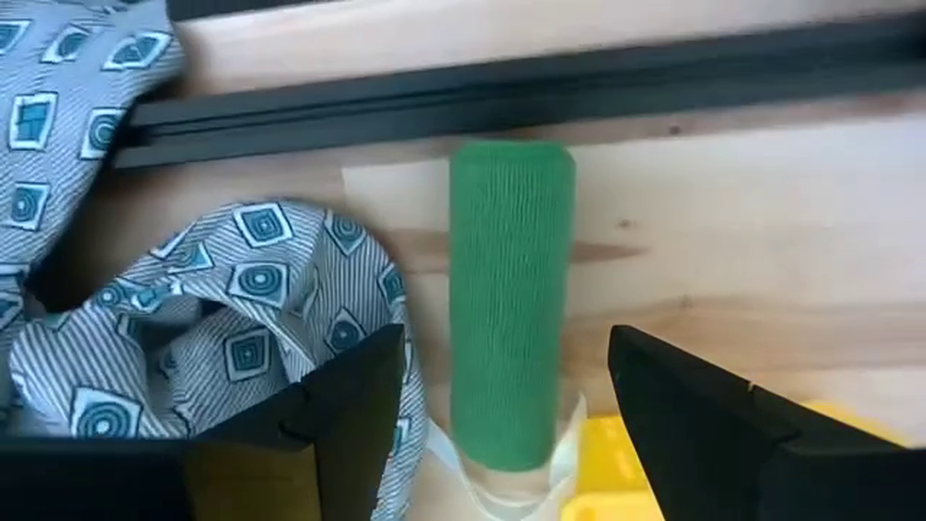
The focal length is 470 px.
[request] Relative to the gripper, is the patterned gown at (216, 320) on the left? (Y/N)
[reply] Y
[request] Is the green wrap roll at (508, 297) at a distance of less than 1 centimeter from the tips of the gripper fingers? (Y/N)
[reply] N
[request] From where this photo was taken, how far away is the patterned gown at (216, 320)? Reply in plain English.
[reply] Around 15.4 centimeters.
